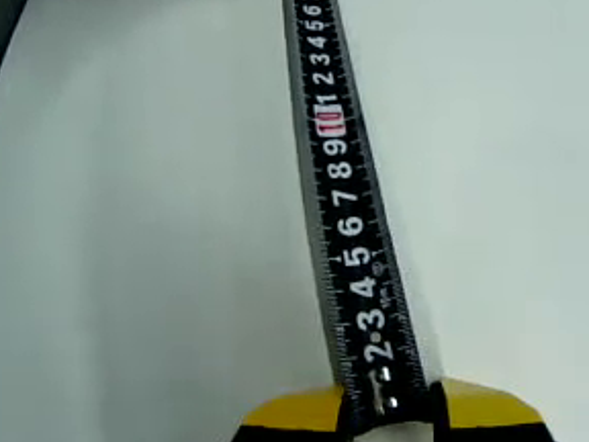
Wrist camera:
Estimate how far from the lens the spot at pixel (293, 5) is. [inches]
It's 6.8 in away.
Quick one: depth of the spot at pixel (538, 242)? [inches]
The spot at pixel (538, 242) sits about 5.1 in away.
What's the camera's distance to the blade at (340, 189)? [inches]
Its depth is about 5.5 in.
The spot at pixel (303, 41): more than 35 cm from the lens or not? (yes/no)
No
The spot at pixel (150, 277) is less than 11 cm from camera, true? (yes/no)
No
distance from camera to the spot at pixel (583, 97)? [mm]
The depth is 141 mm.
